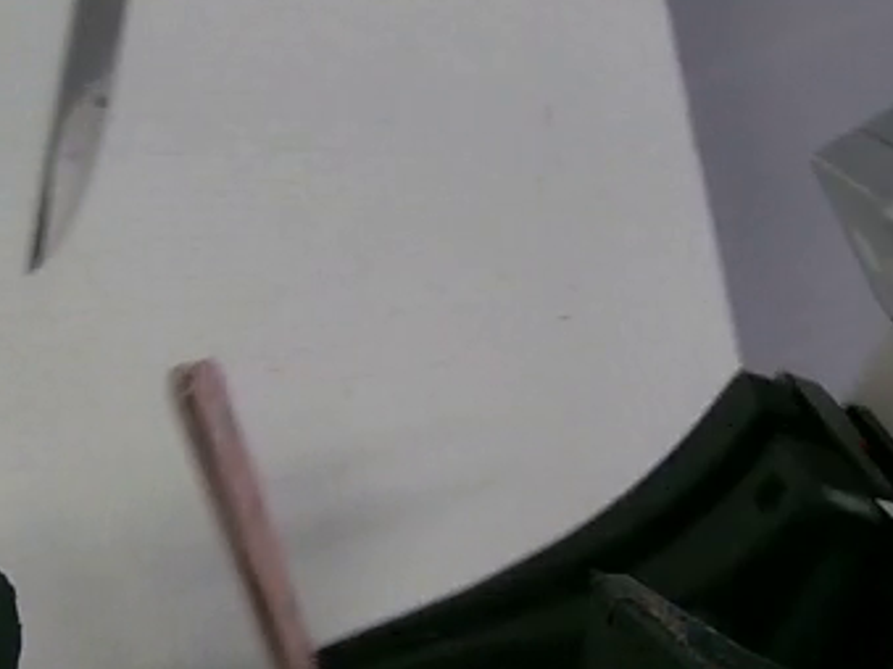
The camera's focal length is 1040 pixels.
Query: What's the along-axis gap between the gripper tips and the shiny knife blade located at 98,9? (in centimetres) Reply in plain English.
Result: The gripper's remaining advance to be level with the shiny knife blade located at 98,9 is 27.0 cm.
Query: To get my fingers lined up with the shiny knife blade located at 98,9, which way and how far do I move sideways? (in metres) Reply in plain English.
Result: The left/right gap between the gripper fingers and the shiny knife blade located at 98,9 measures 0.078 m left.
